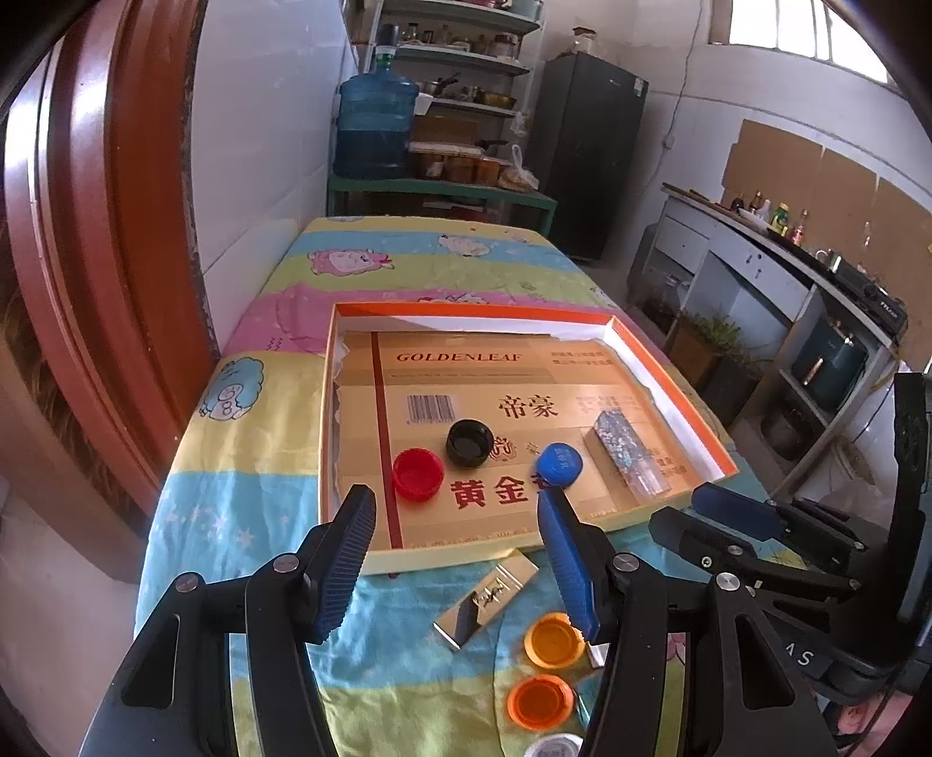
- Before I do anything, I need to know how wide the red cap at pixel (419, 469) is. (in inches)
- 1.2 inches.
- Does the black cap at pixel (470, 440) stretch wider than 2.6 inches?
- No.
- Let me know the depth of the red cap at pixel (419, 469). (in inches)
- 8.4 inches.
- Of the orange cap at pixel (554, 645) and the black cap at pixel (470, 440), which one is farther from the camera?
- The black cap.
